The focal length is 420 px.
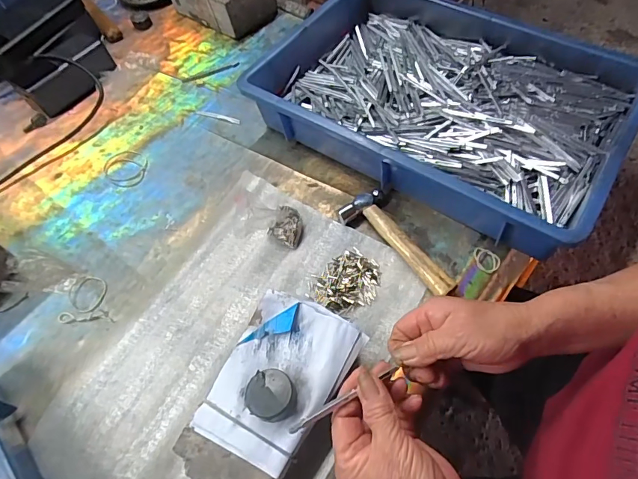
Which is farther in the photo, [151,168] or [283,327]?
[151,168]

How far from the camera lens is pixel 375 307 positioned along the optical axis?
1.441 ft

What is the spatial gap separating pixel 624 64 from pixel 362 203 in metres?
0.352

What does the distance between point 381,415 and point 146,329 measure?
267 mm

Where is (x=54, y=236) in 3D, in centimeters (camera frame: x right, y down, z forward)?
(-30.6, -0.4, 53.0)

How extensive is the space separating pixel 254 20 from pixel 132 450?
632mm

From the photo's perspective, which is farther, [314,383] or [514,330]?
[314,383]

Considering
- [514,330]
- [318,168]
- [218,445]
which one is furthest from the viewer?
[318,168]

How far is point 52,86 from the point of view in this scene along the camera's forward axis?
61.4 cm

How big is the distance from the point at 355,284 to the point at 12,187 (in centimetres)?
45.7

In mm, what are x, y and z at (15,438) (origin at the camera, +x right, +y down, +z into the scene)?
(-268, 177, 407)

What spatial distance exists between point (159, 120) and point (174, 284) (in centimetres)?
26.9

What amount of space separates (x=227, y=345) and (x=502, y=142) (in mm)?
367

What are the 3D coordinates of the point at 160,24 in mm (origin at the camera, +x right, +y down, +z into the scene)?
(-260, -358, 734)

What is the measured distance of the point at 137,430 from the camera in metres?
0.395

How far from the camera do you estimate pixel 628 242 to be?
3.113ft

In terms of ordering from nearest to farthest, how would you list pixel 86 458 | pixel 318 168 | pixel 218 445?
pixel 218 445
pixel 86 458
pixel 318 168

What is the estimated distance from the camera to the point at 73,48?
643mm

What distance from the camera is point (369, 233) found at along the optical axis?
484 mm

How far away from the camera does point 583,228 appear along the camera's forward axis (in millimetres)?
361

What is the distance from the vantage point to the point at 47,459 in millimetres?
394

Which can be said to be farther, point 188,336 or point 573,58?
point 573,58

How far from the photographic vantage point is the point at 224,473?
0.339m
